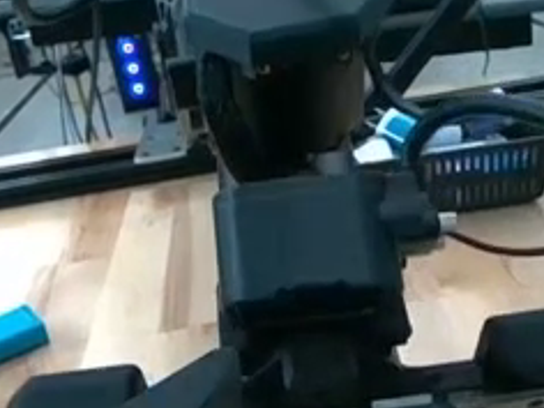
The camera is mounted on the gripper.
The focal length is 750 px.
how far away is the spot at column 399, row 250 from the camera in this shot approx. 0.197 m
how far away is the spot at column 390, row 319 from the camera in this shot approx. 0.211 m
how far away is the spot at column 432, row 300 from the camera in this shot approx. 0.438 m
how far away is the spot at column 335, row 109 from the camera in this shot approx. 0.242 m
how far away is the spot at column 512, row 178 from the camera in this shot approx. 0.533 m
how far away is the spot at column 277, row 174 from the camera in this shot approx. 0.258 m
